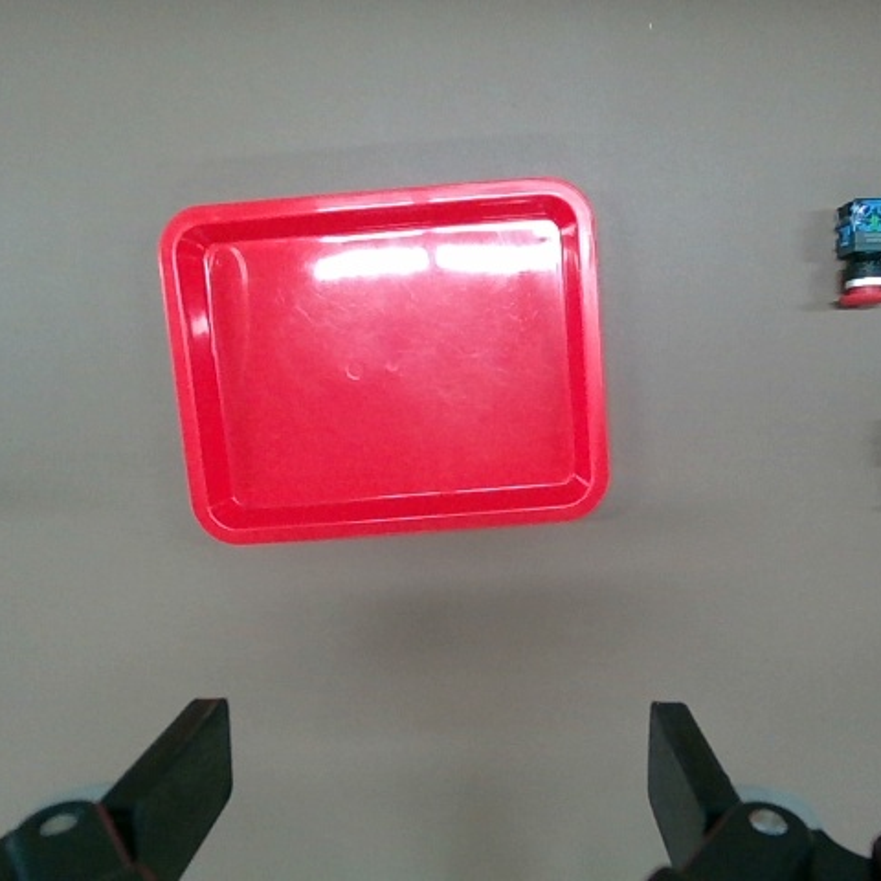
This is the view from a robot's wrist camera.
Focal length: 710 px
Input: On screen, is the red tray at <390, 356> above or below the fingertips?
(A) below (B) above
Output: B
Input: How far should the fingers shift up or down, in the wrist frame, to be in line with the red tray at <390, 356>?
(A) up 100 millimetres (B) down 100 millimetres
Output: A
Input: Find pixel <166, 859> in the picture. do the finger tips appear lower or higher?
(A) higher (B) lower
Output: A
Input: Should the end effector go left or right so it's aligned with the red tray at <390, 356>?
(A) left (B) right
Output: A
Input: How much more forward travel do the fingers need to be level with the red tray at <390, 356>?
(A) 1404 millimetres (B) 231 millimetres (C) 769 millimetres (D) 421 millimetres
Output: D
